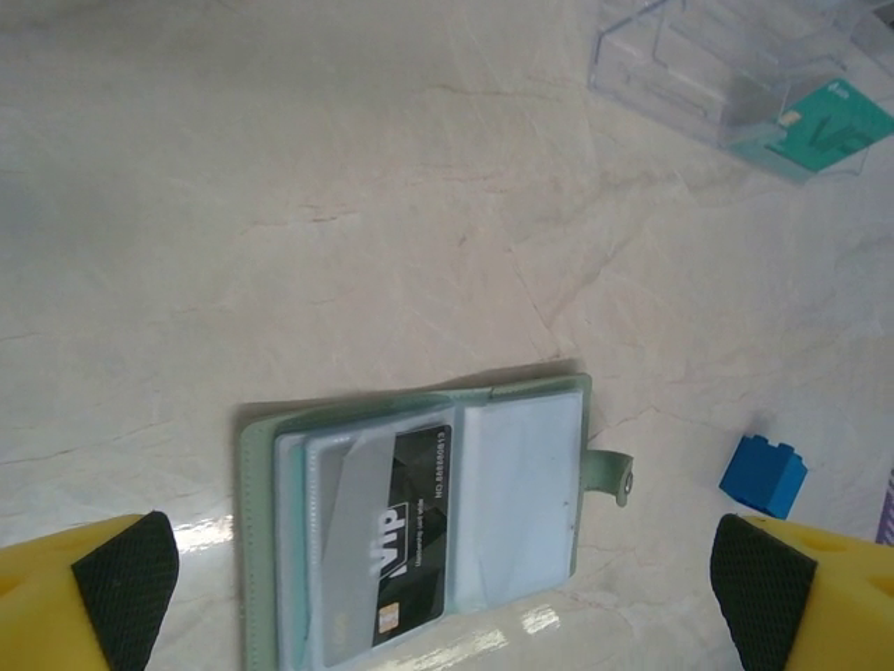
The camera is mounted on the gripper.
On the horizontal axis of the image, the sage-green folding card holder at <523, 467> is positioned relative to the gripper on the right.
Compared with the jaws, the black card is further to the left in the image.
